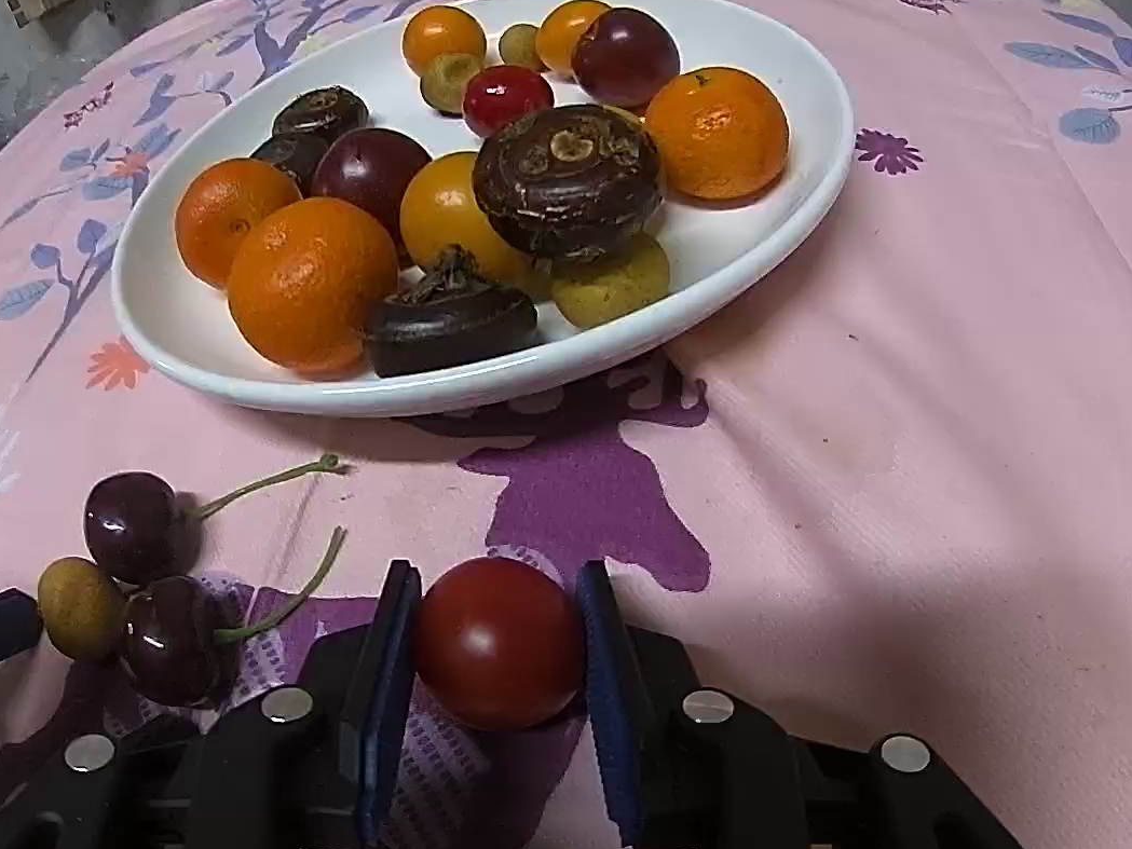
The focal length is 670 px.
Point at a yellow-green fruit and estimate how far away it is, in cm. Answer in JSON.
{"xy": [630, 279], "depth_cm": 14.4}
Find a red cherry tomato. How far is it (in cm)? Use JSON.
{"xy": [498, 645], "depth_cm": 10.5}
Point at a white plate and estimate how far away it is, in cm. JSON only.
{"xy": [174, 318], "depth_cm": 19.1}
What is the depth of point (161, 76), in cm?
42.9
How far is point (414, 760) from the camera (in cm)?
11.8
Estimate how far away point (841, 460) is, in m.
0.121
